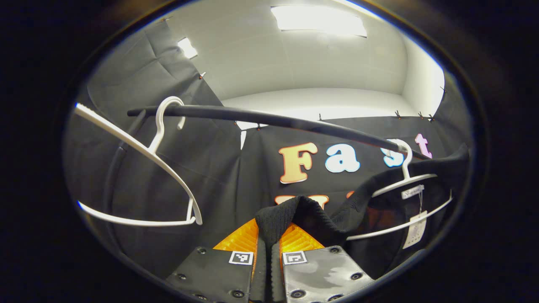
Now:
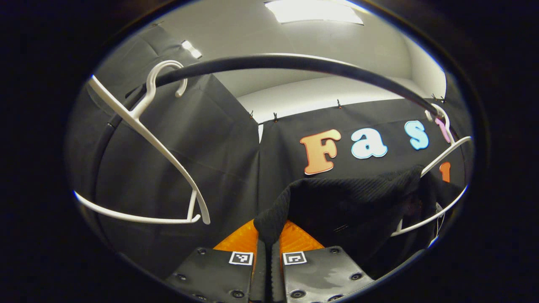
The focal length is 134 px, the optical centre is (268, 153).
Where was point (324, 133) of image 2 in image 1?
[302, 145]
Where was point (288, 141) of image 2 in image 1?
[267, 150]
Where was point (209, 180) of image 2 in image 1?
[191, 183]
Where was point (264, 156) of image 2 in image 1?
[244, 162]
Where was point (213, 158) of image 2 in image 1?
[197, 163]
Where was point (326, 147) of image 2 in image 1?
[303, 159]
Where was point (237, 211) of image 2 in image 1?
[218, 212]
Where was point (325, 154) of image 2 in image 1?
[300, 165]
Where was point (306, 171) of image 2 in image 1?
[282, 180]
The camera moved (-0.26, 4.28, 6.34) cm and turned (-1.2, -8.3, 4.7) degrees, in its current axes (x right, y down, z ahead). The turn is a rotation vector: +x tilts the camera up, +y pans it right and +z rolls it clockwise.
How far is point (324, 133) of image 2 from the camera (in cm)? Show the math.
Same point in image 1: (302, 145)
Lens distortion: small
Corrected for the turn = (302, 145) rotated by (1.2, 8.3, -4.7) degrees = (323, 138)
Disparity in y = 138 - 133 = 5 px, too small to triangulate
Depth by eye ≈ 81.1 cm
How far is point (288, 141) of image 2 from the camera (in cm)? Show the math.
Same point in image 1: (267, 150)
Lens distortion: small
Corrected for the turn = (267, 150) rotated by (1.2, 8.3, -4.7) degrees = (286, 146)
Disparity in y = 146 - 141 = 5 px, too small to triangulate
Depth by eye ≈ 93.3 cm
